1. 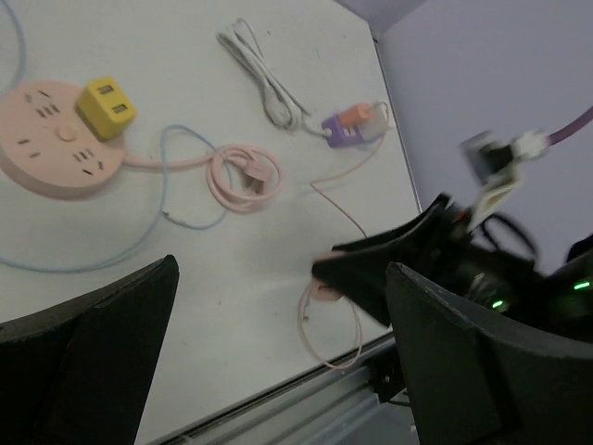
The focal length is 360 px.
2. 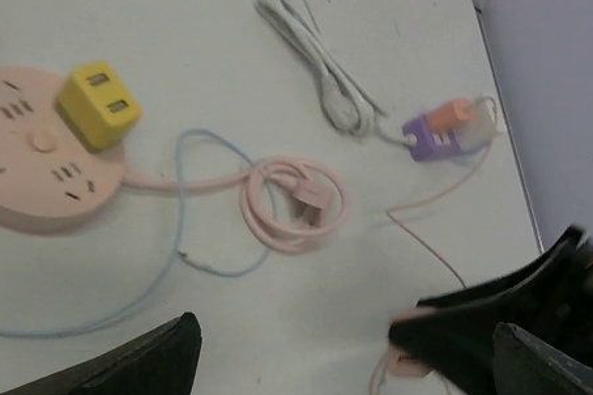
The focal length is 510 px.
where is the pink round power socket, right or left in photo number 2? Left
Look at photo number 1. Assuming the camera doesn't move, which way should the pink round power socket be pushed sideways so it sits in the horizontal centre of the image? Right
